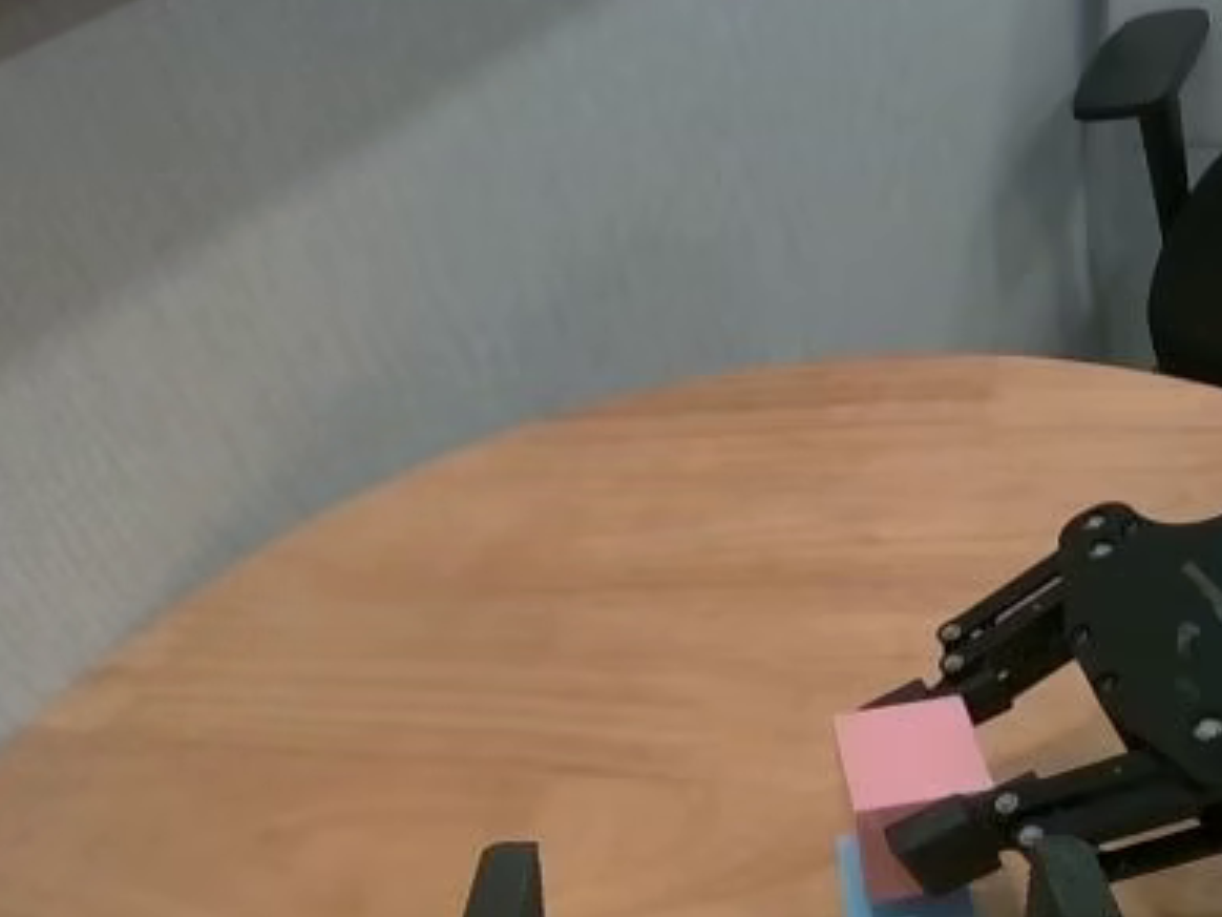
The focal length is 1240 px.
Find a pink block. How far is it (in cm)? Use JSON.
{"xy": [905, 754], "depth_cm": 26.8}
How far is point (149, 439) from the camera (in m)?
0.509
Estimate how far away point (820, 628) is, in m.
0.408
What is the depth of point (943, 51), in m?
1.034
